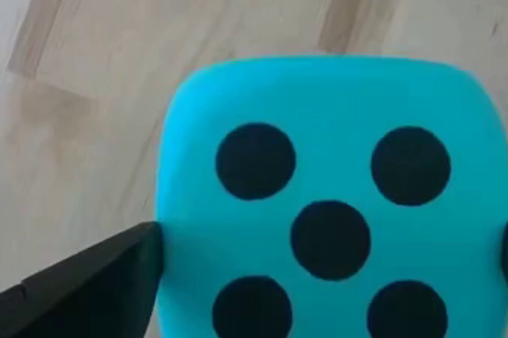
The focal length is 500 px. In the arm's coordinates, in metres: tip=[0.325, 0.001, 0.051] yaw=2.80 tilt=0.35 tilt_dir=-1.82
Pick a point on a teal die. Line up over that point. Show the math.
Teal die: pixel (332, 234)
Going straight down, the gripper lands at: (336, 240)
Error right in the image ~ -0.001 m
Error up in the image ~ 0.002 m
Image right, in the arm's axes = (cos(yaw), sin(yaw)) = (cos(2.80), sin(2.80)) = (-0.942, 0.335)
Image up, in the arm's axes = (-sin(yaw), cos(yaw)) = (-0.335, -0.942)
Move = error right * image right + error up * image up = -0.001 * (-0.942, 0.335) + 0.002 * (-0.335, -0.942) = (0.000, -0.002) m
Target = tip + move = (0.325, 0.001) + (0.000, -0.002) = (0.325, -0.001) m
Length of the move = sqrt(0.000**2 + (-0.002)**2) = 0.002 m
Lined up before moving (within 0.02 m)? 0.002 < 0.02, so yes
